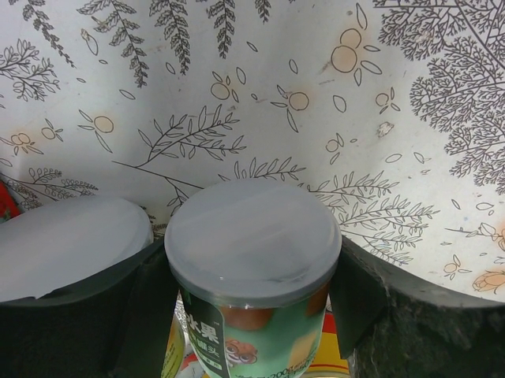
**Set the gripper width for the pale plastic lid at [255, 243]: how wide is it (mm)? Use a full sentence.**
The pale plastic lid at [255, 243] has a width of 61 mm.

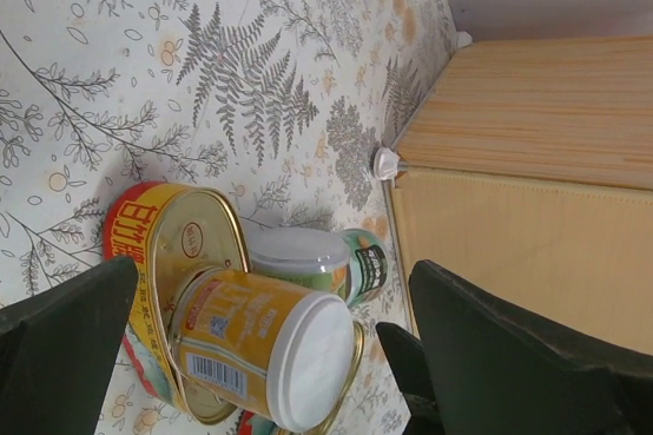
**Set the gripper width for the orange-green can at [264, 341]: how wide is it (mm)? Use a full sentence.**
The orange-green can at [264, 341] has a width of 61 mm.

